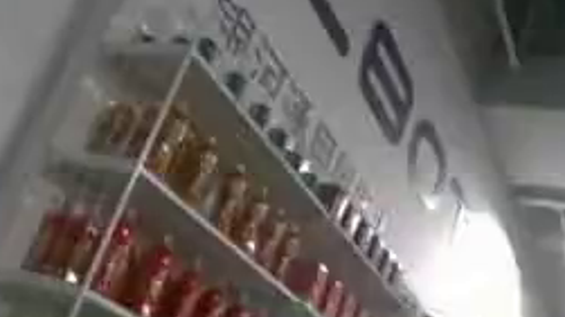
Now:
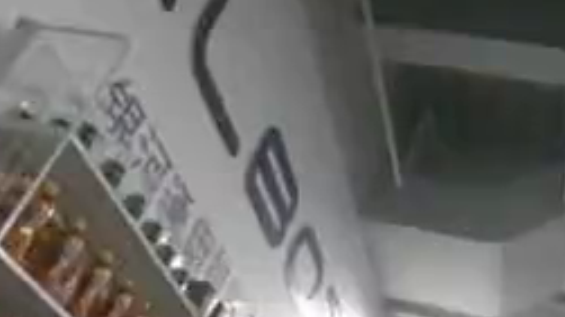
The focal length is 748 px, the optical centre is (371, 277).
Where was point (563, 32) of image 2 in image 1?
out of view
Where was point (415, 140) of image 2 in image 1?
[528, 14]
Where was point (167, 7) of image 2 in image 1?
out of view
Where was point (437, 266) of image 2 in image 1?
[564, 145]
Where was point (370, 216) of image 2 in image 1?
[487, 101]
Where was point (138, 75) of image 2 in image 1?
out of view
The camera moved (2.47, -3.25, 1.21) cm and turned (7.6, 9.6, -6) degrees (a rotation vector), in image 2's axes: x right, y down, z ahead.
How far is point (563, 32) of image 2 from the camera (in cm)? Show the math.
Match in image 1: out of view, so can't triangulate
Estimated depth ≈ 365.0 cm
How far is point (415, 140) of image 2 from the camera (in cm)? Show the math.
Match in image 1: (528, 14)
Lens distortion: small
Corrected for the turn = (528, 14) rotated by (-7.6, -9.6, 6) degrees = (417, 136)
Parallax in y = 136 - 140 = -4 px, too small to triangulate
Estimated depth ≈ 494.7 cm
